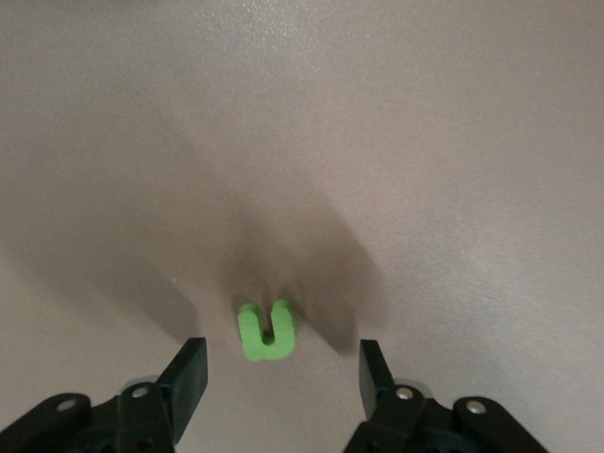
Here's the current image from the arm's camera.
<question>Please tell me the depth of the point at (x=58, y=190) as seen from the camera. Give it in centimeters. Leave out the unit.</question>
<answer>15.2</answer>
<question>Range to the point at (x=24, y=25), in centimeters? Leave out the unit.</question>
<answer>13.9</answer>
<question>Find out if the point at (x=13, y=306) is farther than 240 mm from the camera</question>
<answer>no</answer>
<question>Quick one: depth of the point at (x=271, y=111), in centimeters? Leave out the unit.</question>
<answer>14.2</answer>
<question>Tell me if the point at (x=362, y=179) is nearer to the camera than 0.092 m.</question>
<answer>no</answer>
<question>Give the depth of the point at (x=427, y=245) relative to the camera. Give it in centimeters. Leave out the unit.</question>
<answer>15.1</answer>
